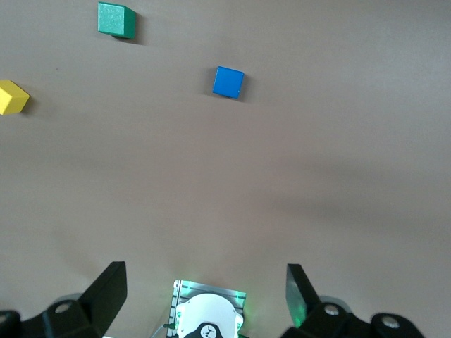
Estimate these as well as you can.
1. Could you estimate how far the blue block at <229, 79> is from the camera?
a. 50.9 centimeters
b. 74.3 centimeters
a
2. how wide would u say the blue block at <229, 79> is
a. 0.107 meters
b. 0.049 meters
b
